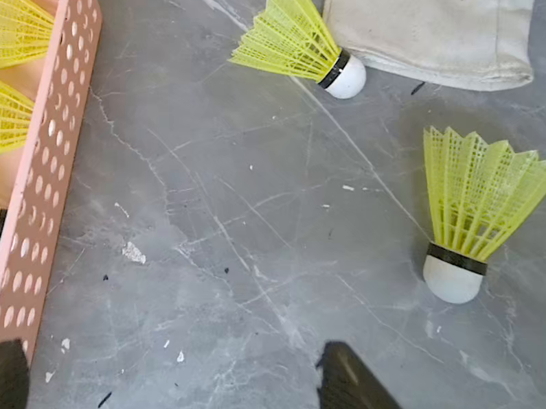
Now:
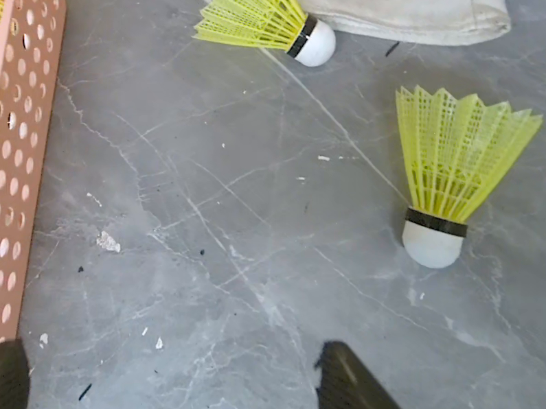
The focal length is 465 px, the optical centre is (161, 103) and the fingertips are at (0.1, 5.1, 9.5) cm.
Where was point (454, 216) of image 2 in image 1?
[476, 254]
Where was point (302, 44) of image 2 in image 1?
[335, 76]
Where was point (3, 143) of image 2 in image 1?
[44, 150]
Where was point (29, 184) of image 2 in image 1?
[59, 190]
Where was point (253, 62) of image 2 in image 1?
[283, 89]
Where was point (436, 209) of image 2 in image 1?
[459, 246]
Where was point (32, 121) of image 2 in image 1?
[67, 129]
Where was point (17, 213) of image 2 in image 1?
[48, 219]
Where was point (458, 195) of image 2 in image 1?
[481, 235]
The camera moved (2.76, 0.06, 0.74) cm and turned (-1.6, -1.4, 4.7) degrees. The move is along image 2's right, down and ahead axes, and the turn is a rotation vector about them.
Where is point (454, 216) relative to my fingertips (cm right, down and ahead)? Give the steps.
In image 1: (476, 254)
Lens distortion: small
Corrected for the turn = (476, 254) rotated by (1.6, 1.4, -4.7) degrees = (501, 215)
Shift in x = 501 - 454 = 47 px
Pixels from centre = 501 - 161 = 340 px
Depth = (focal length * move right - pixels from centre * move ahead) / shift = (465 * 2.76 - 340 * 0.74) / 47 = (1283.4 - 251.6) / 47 = 1031.8 / 47 = 22.0 cm
Right of the camera: about 13.9 cm
Down from the camera: about 4.9 cm
From the fingertips = (right, down, depth) - fingertips = (13.9, 4.9, 22.0) - (0.1, 5.1, 9.5) = (13.8, -0.2, 12.5) cm
Would the fingertips close on that exact spot? no
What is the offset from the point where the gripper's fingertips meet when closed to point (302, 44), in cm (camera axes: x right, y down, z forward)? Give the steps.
In image 1: (335, 76)
Lens distortion: small
Corrected for the turn = (335, 76) rotated by (1.6, 1.4, -4.7) degrees = (345, 48)
Shift in x = 345 - 302 = 43 px
Pixels from centre = 345 - 161 = 184 px
Depth = (focal length * move right - pixels from centre * move ahead) / shift = (465 * 2.76 - 184 * 0.74) / 43 = (1283.4 - 136.16) / 43 = 1147.24 / 43 = 26.7 cm
Right of the camera: about 8.1 cm
Down from the camera: about -3.2 cm
From the fingertips = (right, down, depth) - fingertips = (8.1, -3.2, 26.7) - (0.1, 5.1, 9.5) = (8.0, -8.3, 17.2) cm
Would the fingertips close on that exact spot? no
